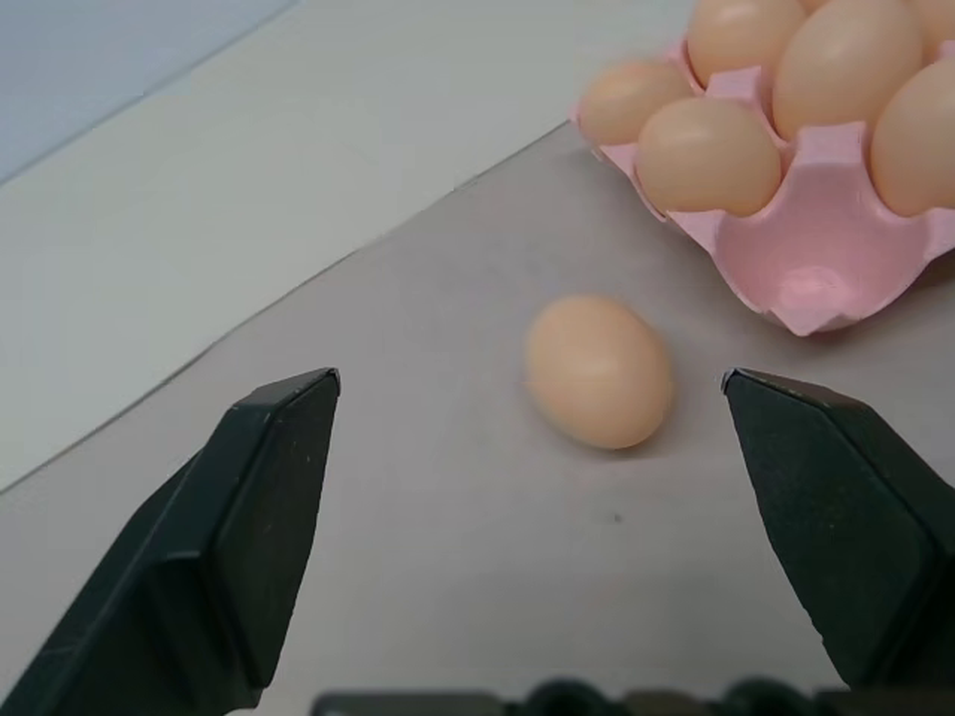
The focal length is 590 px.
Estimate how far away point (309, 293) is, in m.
0.27
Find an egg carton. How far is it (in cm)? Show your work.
Pixel: (812, 254)
Edges: (715, 262), (849, 124)
Span in pixels = sqrt((849 - 715)^2 + (262 - 124)^2) = 192 px
Physical span ≈ 5.7 cm
Distance from the camera = focal length * physical span / span in pixels = 590 * 5.7 / 192 = 17.5 cm
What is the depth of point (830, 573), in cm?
7.4
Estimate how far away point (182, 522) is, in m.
0.06
